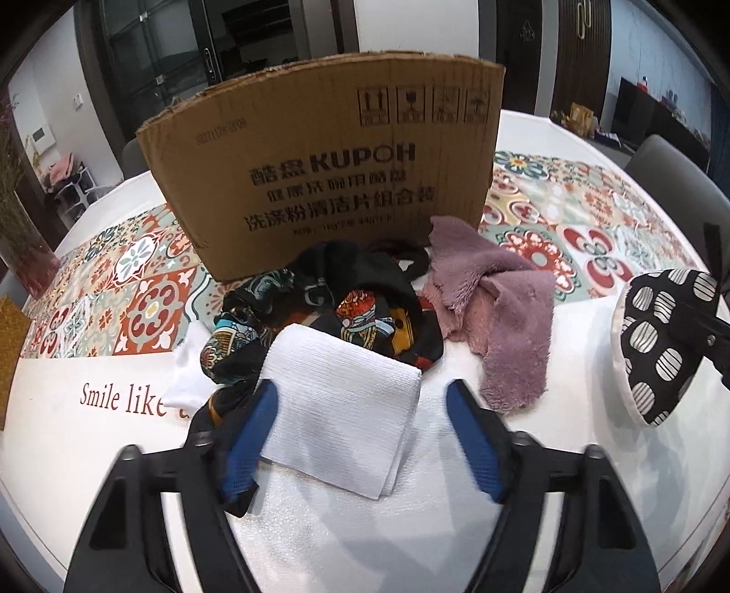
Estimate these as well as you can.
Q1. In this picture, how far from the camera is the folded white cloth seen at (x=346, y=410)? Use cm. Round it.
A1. about 12cm

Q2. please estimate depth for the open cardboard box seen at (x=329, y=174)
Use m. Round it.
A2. about 0.16m

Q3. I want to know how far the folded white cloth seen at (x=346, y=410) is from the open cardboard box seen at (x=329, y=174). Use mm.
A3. about 137mm

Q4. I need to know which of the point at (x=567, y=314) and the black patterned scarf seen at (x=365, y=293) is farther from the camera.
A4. the point at (x=567, y=314)

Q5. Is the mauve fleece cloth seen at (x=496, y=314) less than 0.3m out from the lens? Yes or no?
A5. yes

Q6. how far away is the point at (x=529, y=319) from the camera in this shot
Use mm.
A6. about 139mm

